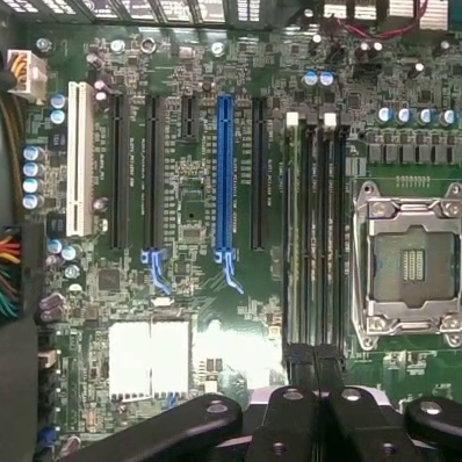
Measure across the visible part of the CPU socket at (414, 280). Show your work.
Actual size: about 8.3 cm
Edge pixels: (412, 197), (416, 333)
Size in the image = sqrt((416 - 412)^2 + (333 - 197)^2) = 136 px
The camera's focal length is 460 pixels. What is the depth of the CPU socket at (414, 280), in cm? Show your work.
Depth = focal length * actual size / size in the image = 460 * 8.3 / 136 = 28.1 cm
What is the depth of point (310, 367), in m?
0.120
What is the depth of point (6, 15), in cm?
25.3
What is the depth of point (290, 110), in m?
0.279
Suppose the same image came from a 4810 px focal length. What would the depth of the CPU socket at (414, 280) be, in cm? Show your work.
Depth = focal length * actual size / size in the image = 4810 * 8.3 / 136 = 293.6 cm
